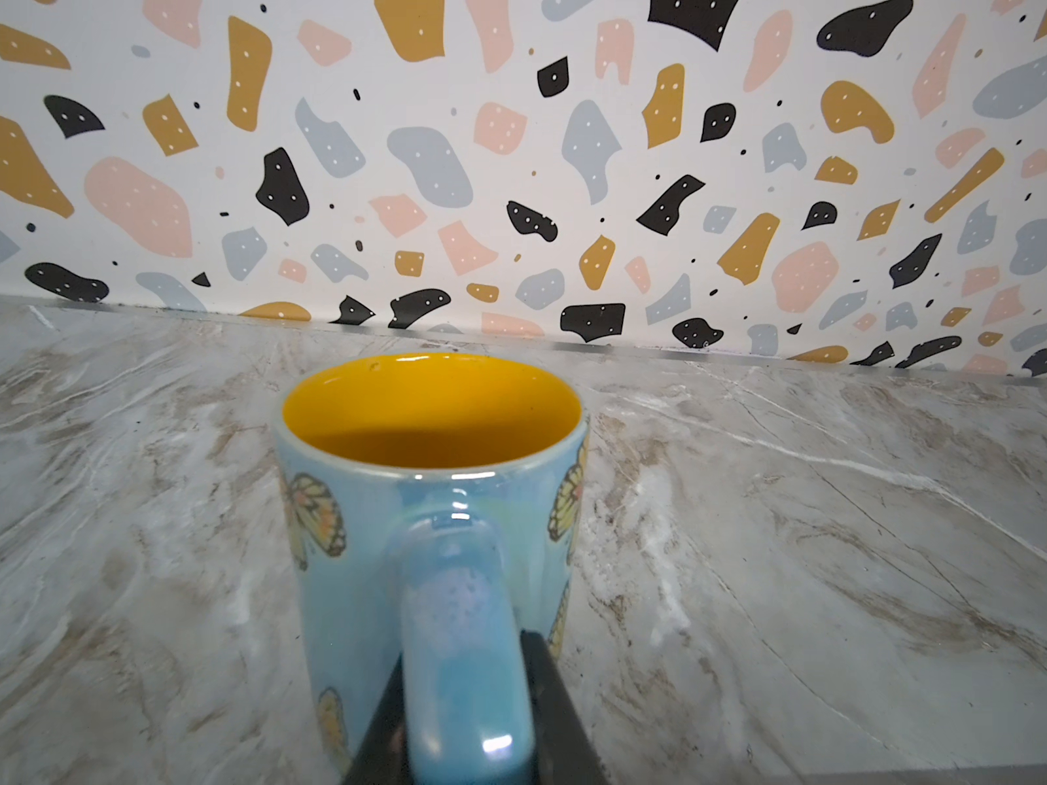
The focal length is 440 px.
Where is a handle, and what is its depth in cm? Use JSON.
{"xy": [466, 688], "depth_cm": 6.5}
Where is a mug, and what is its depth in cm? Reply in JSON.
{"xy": [435, 502], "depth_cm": 8.6}
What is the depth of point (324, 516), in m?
0.093
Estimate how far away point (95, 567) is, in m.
0.194
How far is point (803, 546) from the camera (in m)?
0.257
